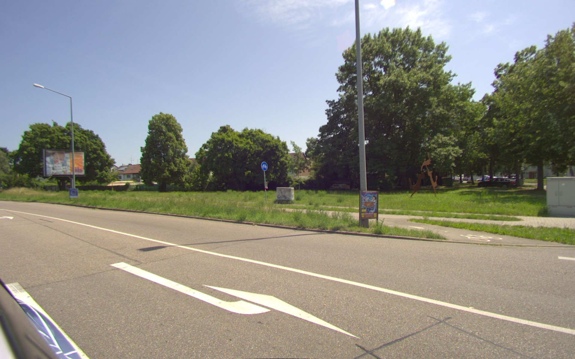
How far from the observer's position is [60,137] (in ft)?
200

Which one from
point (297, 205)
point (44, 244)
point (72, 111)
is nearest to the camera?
point (44, 244)

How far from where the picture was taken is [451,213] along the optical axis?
13574 mm

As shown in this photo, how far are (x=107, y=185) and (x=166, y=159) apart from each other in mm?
21793

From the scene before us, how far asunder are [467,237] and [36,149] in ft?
258

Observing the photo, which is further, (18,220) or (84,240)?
(18,220)

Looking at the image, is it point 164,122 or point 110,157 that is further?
point 110,157

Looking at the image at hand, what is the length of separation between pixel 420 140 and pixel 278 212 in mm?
30468

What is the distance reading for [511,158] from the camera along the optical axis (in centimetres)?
2808

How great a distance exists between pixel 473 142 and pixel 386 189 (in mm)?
12691

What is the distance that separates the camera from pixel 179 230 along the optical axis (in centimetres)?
1042

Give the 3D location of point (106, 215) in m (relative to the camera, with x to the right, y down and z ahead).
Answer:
(-9.88, 2.00, 16.73)

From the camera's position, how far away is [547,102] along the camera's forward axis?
20013mm

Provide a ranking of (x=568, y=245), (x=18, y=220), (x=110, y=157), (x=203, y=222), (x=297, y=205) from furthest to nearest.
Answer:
1. (x=110, y=157)
2. (x=297, y=205)
3. (x=18, y=220)
4. (x=203, y=222)
5. (x=568, y=245)

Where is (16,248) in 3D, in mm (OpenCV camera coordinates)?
(-6723, 1717, 7527)

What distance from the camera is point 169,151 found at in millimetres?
54235

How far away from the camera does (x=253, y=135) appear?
46.2 m

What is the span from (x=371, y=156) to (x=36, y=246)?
107 feet

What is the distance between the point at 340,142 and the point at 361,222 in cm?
2959

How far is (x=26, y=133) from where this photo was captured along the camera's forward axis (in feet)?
197

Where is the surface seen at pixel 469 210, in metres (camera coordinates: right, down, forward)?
(9.21, 1.53, 14.77)

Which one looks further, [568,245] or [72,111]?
[72,111]

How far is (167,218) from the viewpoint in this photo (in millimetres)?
14473
